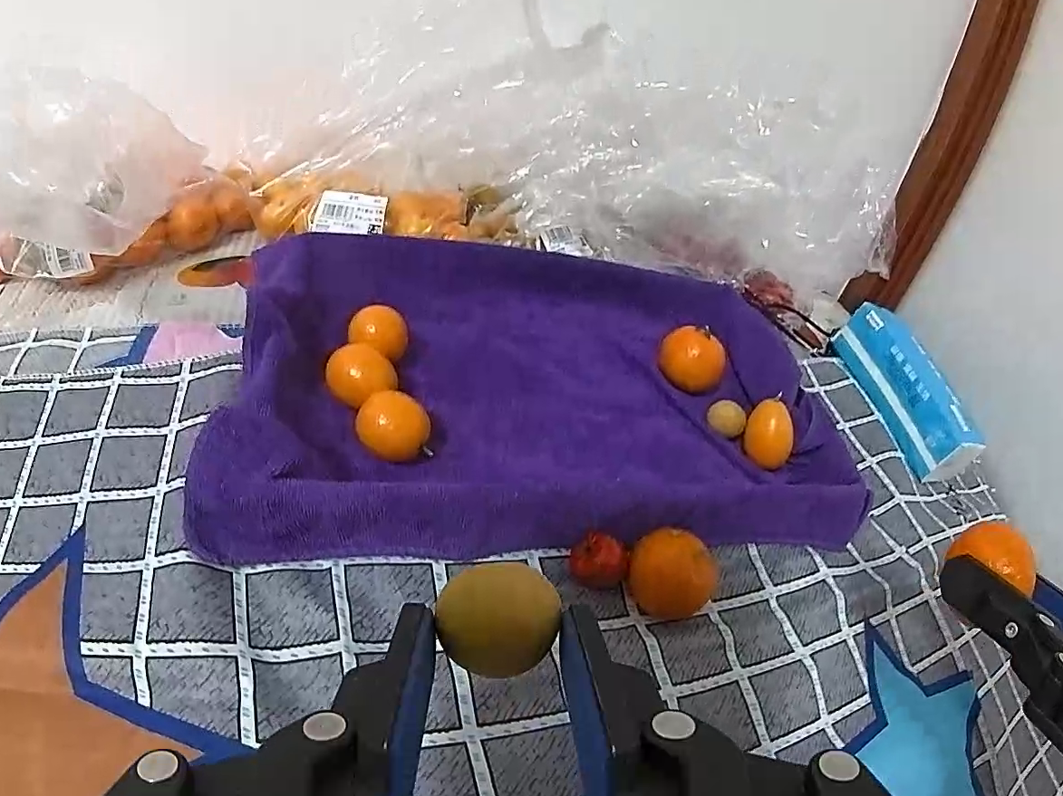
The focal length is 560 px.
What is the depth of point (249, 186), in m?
0.359
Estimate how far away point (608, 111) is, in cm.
34.1
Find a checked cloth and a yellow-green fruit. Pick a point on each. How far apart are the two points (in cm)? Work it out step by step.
Checked cloth: at (324, 666), depth ≈ 19.1 cm
Yellow-green fruit: at (498, 618), depth ≈ 11.2 cm
Difference in the image plane ≈ 7.5 cm
Depth difference = 19.1 − 11.2 = 7.9 cm
Total distance = √(difference in the image plane² + depth difference²) = √(7.5² + 7.9²) = 10.9 cm
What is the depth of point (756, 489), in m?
0.256
